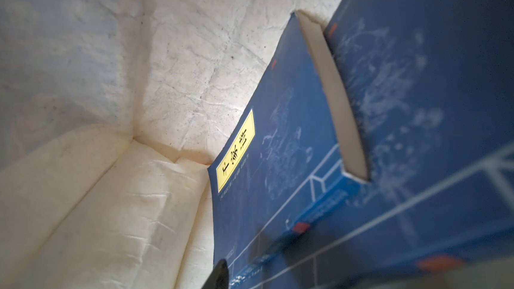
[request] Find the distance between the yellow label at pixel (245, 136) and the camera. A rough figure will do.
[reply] 0.15 metres
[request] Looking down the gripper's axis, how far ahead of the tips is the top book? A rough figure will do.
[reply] 0.03 metres
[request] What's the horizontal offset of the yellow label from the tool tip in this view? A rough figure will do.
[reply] left 0.02 metres
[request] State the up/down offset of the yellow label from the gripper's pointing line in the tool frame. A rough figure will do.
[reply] up 0.03 metres
